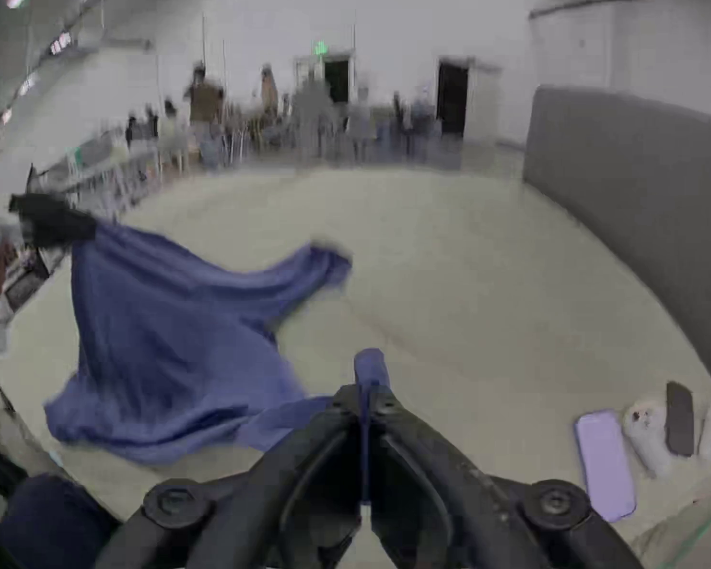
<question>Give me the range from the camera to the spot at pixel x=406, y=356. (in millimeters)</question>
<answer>390</answer>
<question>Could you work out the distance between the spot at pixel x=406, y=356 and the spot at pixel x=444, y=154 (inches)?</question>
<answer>185.9</answer>
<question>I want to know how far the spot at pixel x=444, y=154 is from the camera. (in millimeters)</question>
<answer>4213</answer>
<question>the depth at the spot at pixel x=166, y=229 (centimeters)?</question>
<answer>80.5</answer>
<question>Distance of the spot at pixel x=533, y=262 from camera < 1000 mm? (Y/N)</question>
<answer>Y.</answer>
